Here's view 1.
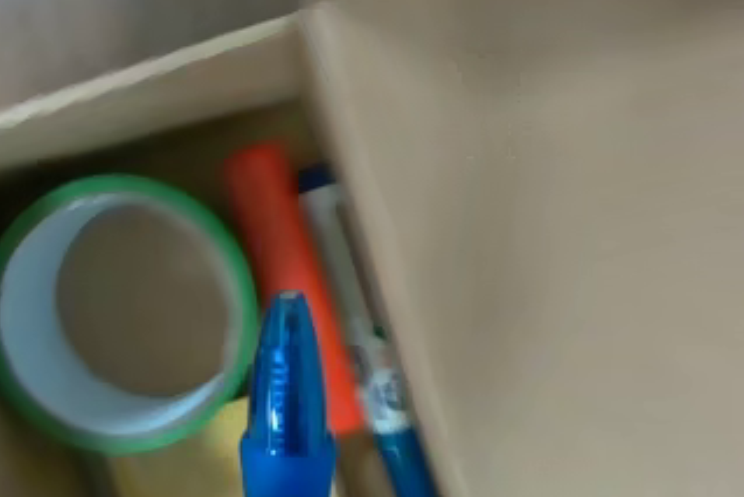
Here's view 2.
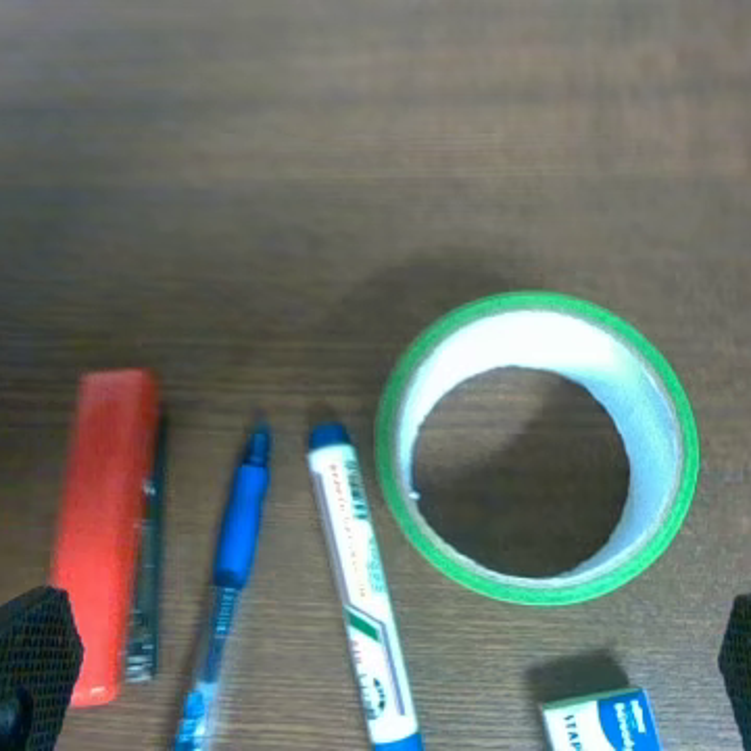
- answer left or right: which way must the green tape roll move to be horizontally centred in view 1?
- Right
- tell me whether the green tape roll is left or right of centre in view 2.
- Right
